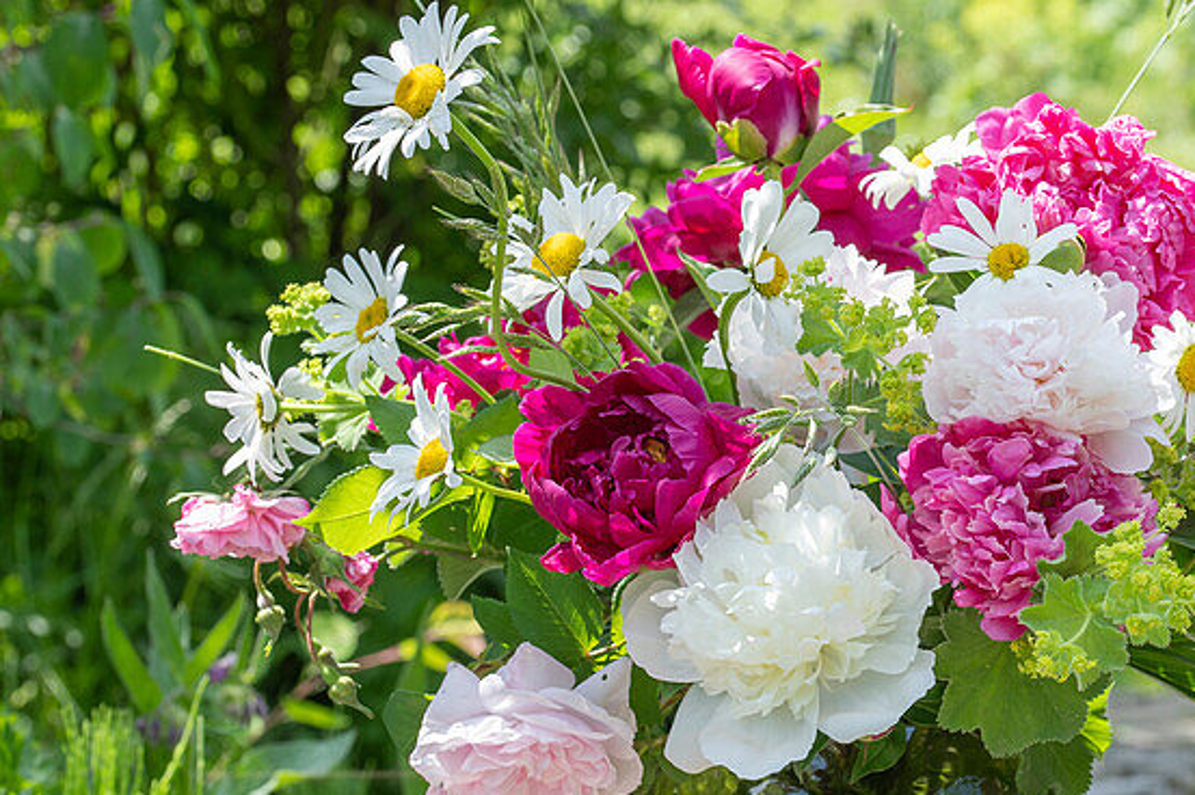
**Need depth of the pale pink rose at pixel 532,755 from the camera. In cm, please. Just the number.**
136.3

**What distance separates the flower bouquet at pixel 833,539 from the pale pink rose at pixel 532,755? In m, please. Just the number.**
0.133

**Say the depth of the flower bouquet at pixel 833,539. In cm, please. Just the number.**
132.5

